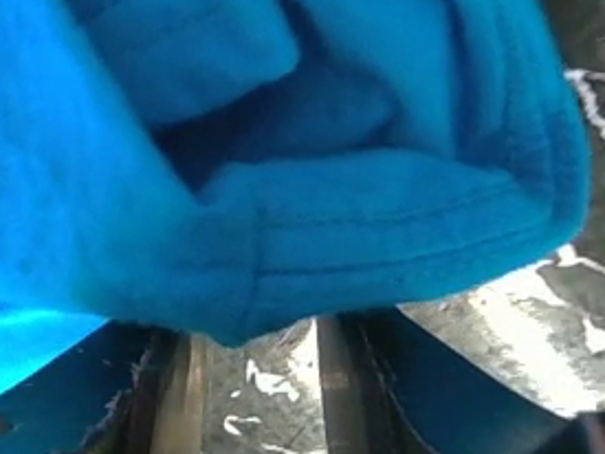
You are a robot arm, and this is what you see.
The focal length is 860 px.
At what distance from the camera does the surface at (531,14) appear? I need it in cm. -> 11.1 cm
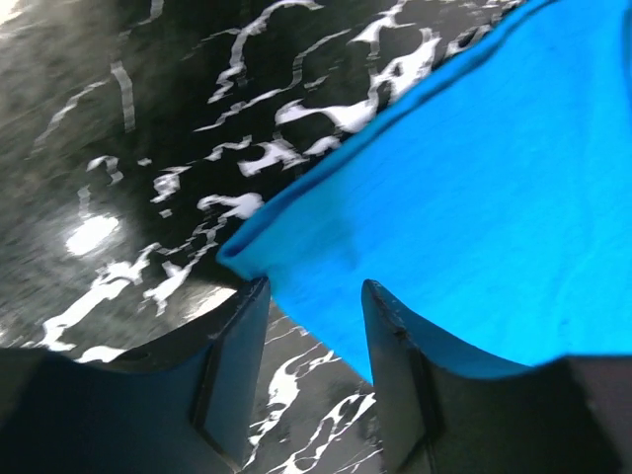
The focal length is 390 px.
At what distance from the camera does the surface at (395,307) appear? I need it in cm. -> 11.2 cm
